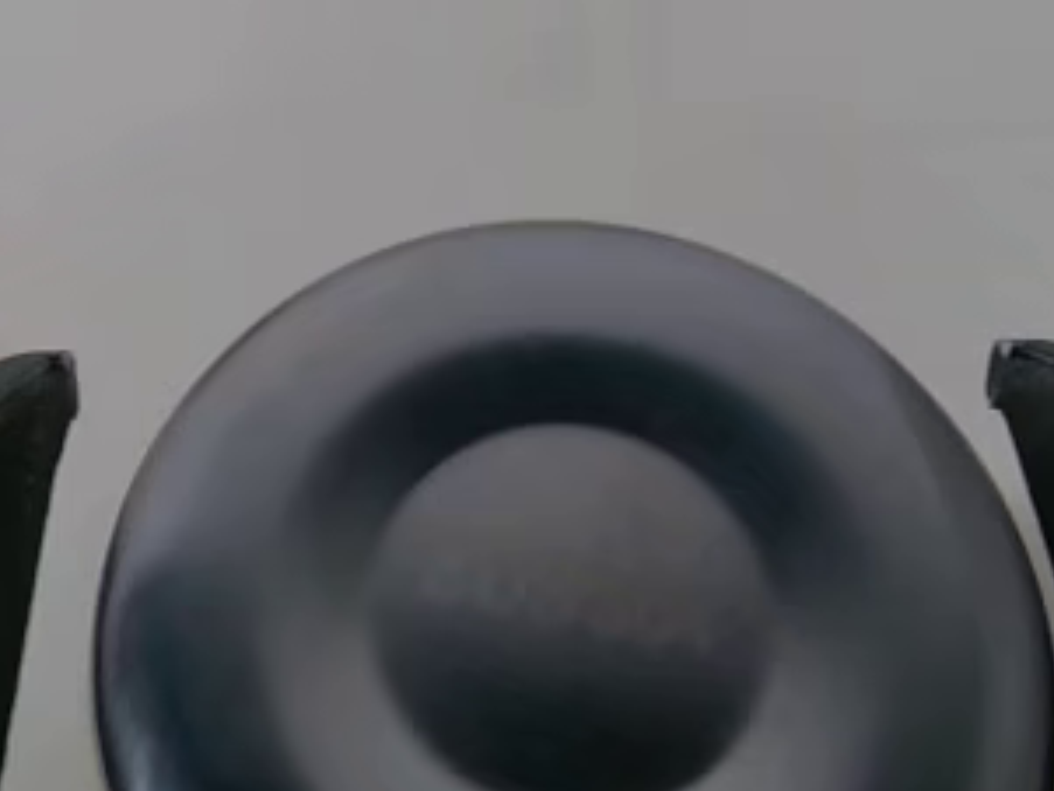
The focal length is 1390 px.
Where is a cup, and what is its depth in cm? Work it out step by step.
Location: (572, 638)
Edges: (96, 666), (1052, 666)
Size in pixels = 1052 - 96 = 956 px
Physical size ≈ 5.5 cm
Depth = focal length * physical size / size in pixels = 1390 * 5.5 / 956 = 8.0 cm
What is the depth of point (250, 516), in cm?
7.9
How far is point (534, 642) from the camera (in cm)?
7.4
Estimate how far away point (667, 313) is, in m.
0.084
